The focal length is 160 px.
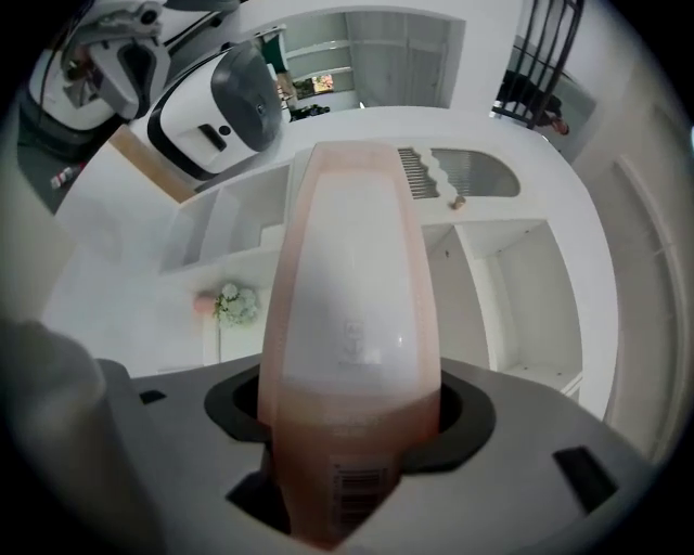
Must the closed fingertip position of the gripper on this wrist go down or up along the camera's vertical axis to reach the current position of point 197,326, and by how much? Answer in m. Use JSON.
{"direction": "down", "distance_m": 0.142}

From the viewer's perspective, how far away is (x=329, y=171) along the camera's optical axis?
9.4 cm

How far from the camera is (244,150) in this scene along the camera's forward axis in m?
0.612

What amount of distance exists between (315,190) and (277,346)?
0.085 meters

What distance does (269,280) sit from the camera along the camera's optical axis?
0.428 meters

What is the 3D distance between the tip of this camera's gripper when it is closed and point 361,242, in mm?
76

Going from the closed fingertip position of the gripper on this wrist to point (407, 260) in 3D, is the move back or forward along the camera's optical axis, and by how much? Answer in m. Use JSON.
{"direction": "back", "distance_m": 0.034}

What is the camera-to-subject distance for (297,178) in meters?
0.330

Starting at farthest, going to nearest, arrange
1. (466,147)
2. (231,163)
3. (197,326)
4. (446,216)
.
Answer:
(231,163) > (197,326) > (466,147) > (446,216)

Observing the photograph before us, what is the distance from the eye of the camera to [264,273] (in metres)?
0.384

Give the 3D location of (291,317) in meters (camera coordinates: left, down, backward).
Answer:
(0.024, 0.018, -0.066)

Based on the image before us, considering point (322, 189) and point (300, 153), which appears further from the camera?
point (300, 153)

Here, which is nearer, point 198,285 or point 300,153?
point 300,153

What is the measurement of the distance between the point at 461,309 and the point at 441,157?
34.9 centimetres

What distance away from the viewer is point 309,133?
0.789 meters

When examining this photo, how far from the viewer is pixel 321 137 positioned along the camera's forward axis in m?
0.757

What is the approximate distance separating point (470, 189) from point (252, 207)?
631mm

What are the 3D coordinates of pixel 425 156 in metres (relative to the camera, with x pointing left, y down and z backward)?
(-0.177, -0.272, -0.307)

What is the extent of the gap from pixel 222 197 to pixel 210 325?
1.499 ft

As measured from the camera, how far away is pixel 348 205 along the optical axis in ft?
0.275

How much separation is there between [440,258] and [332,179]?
0.320 metres

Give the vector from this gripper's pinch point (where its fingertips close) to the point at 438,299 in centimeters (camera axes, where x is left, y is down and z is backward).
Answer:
(-22.1, 0.5, -25.2)

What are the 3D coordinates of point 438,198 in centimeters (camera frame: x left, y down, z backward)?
(-16.8, -14.2, -26.6)

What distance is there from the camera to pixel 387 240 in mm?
76

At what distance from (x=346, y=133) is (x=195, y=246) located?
35.84 inches

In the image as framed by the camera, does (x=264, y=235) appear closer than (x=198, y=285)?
No

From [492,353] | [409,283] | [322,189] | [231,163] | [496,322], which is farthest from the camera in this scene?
[231,163]
